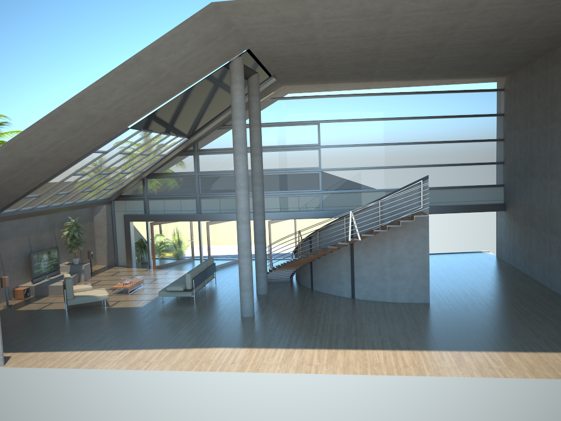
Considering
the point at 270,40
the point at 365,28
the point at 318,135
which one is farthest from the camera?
the point at 318,135

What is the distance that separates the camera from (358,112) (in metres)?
18.8

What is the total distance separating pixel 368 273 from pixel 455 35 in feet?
22.3

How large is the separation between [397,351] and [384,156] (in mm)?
10037

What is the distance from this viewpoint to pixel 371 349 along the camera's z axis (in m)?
10.6

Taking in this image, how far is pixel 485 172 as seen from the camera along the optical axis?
62.9ft

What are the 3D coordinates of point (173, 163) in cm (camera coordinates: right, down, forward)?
(-437, -192, 1994)

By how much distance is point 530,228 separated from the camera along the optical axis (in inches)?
649

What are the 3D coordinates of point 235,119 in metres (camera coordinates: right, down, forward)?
(-1.19, -2.40, 12.77)

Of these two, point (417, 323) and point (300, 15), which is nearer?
point (300, 15)

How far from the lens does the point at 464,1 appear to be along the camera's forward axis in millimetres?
9545

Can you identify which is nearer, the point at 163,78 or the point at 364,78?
the point at 163,78

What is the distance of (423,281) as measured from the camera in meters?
13.8

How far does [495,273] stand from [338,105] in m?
8.41

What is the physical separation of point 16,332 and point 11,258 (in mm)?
4392

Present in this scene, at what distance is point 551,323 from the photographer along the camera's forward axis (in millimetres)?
11756

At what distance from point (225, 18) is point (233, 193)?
10003 mm

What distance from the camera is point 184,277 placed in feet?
55.0

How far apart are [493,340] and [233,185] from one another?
11.5m

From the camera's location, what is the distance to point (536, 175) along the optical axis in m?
15.8

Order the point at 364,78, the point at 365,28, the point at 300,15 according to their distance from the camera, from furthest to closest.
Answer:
the point at 364,78
the point at 365,28
the point at 300,15

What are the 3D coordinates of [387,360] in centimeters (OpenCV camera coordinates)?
(217, 307, 991)
